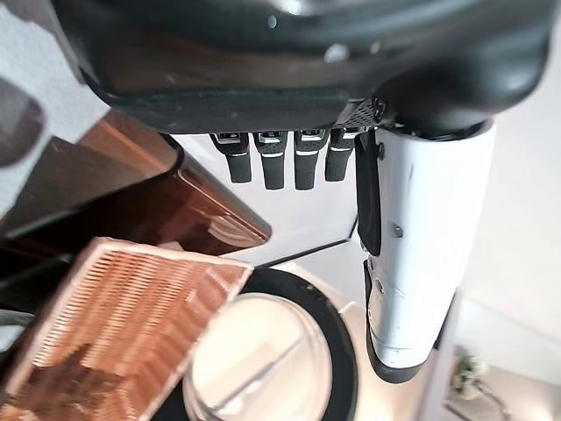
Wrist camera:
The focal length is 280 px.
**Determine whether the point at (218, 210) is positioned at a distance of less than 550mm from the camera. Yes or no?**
yes

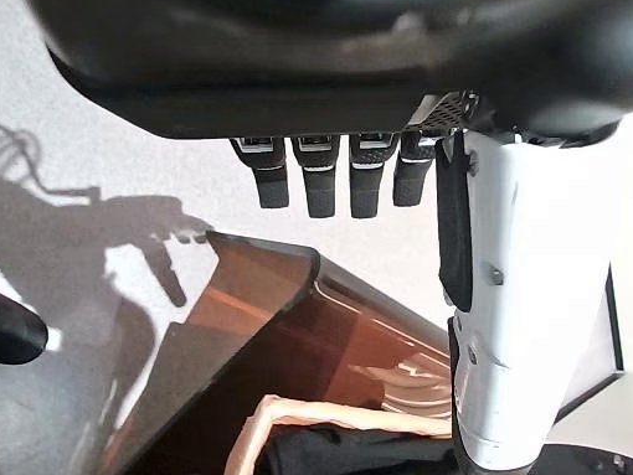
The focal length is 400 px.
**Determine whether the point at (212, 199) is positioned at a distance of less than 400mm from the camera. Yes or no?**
no

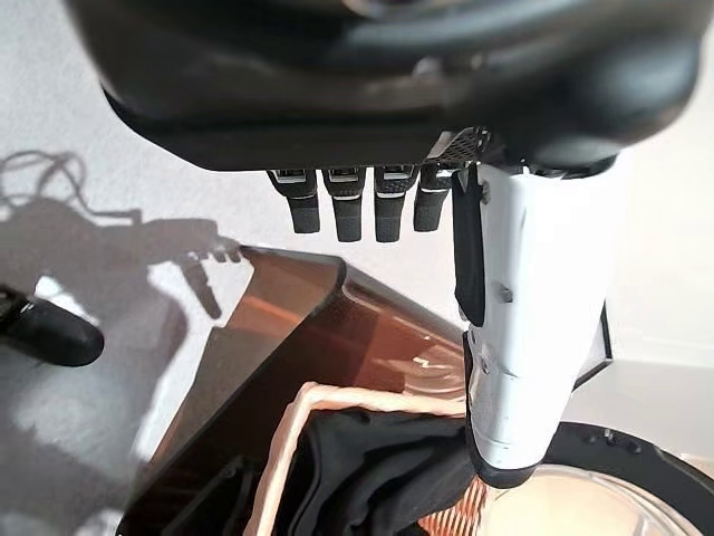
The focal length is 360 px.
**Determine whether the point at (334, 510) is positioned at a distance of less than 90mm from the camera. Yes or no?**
no

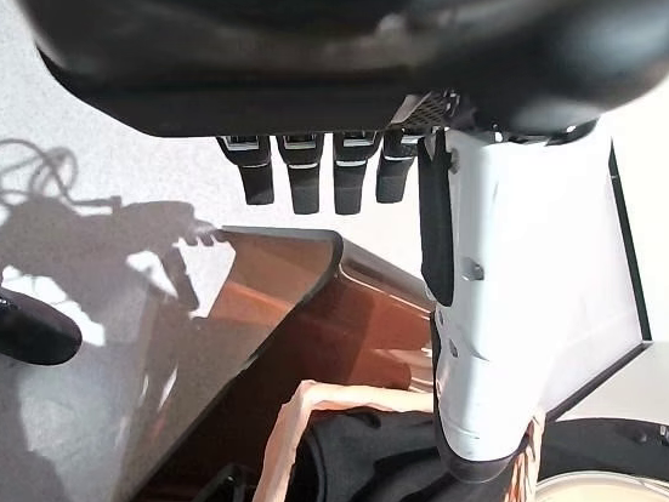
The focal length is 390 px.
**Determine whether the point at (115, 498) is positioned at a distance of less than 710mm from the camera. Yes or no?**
yes

